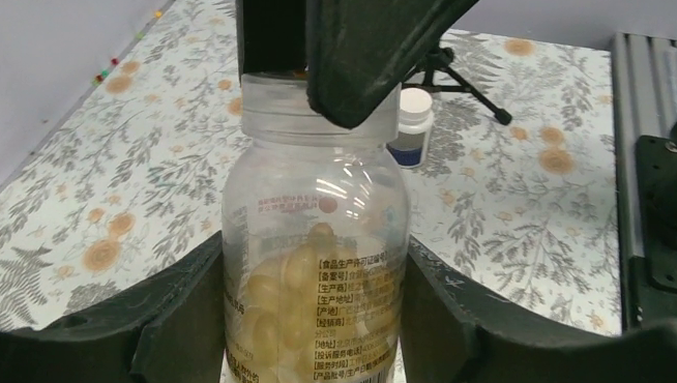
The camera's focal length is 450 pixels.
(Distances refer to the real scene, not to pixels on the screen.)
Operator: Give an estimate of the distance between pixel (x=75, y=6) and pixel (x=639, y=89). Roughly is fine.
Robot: 79 centimetres
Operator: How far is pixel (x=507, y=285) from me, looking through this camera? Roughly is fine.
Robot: 45 centimetres
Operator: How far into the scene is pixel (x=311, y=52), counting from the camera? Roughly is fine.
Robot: 8 centimetres
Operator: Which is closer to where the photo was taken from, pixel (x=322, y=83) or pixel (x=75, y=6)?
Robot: pixel (x=322, y=83)
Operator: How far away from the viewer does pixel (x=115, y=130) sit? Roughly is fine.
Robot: 59 centimetres
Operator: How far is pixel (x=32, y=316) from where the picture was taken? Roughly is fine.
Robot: 44 centimetres
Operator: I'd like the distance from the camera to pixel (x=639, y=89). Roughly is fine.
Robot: 60 centimetres
